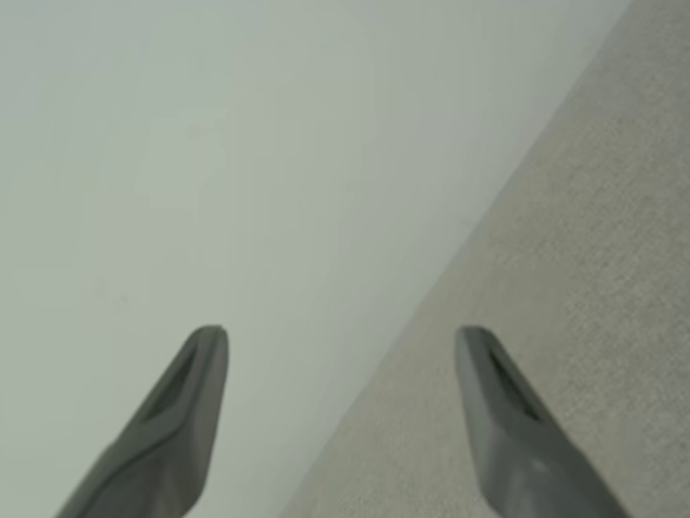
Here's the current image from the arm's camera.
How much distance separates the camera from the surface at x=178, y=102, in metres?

0.569

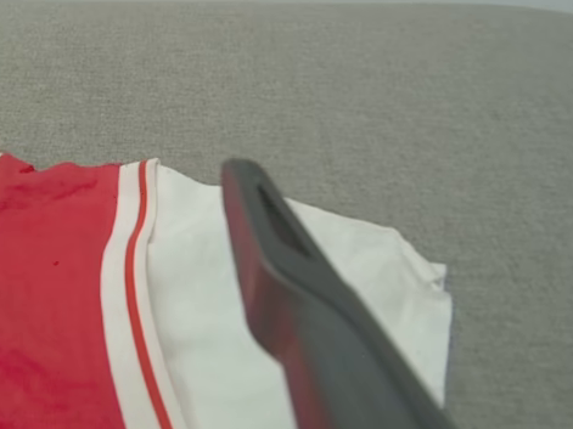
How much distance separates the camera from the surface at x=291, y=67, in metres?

0.352

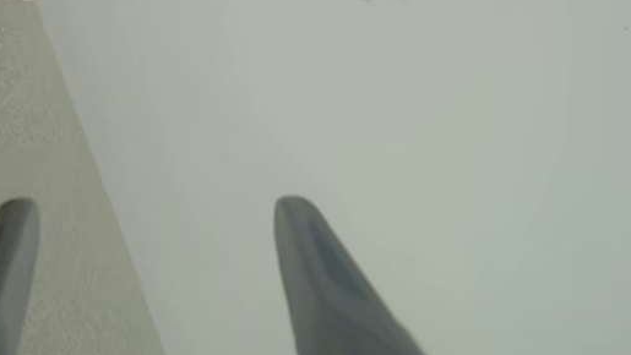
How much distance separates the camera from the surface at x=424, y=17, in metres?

0.597

